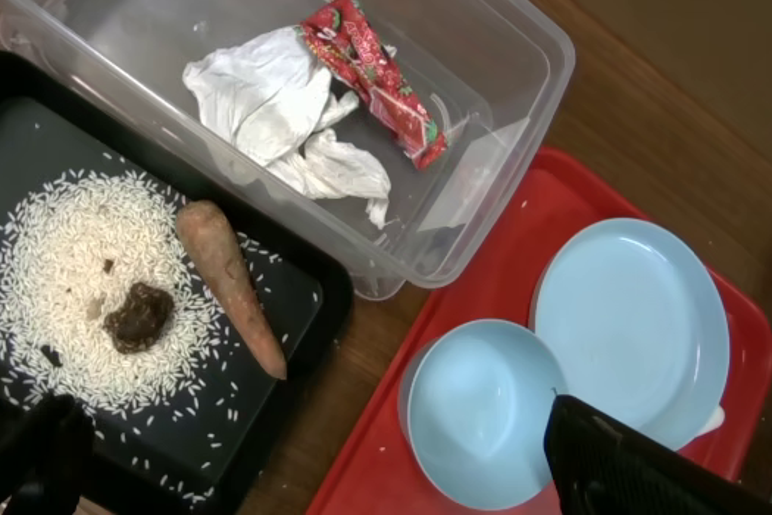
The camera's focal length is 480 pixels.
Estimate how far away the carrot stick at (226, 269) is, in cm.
30.7
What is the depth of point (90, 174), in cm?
31.0
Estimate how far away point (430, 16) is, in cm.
33.3
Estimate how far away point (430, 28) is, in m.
0.344
